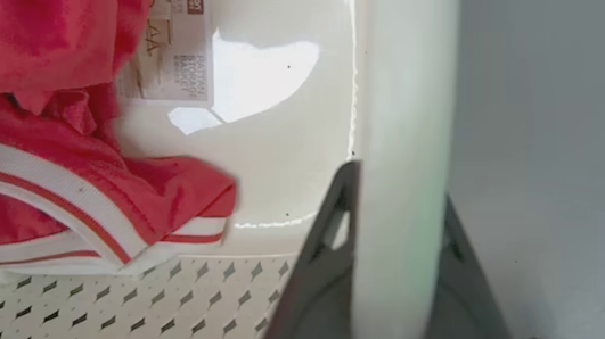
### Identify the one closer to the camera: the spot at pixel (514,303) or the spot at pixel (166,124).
the spot at pixel (166,124)

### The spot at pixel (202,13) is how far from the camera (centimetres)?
25.5 cm

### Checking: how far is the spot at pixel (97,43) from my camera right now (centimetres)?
21.4 cm

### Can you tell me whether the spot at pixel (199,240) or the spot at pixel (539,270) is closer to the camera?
the spot at pixel (199,240)

